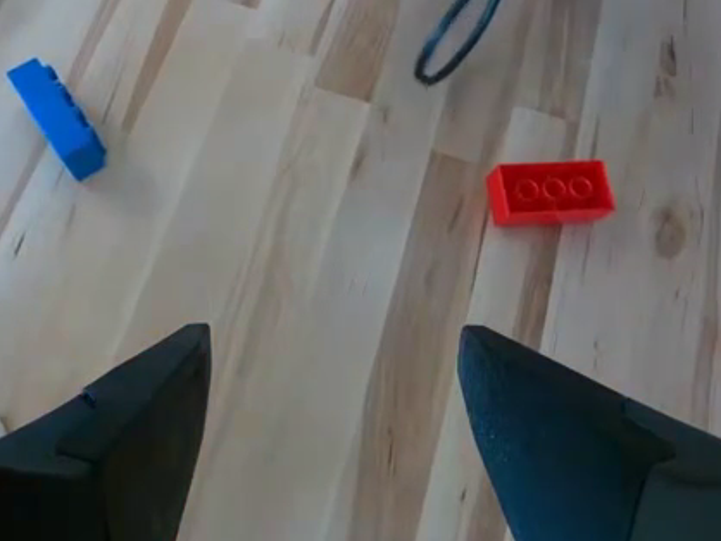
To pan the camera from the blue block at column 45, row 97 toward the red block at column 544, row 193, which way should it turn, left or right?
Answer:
right
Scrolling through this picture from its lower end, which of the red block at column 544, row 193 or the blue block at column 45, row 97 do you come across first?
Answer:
the red block
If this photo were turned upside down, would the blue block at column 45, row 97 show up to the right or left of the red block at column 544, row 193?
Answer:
right
